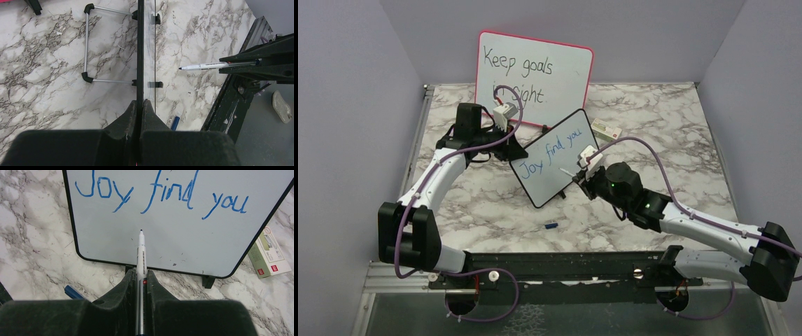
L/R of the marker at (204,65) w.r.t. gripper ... right
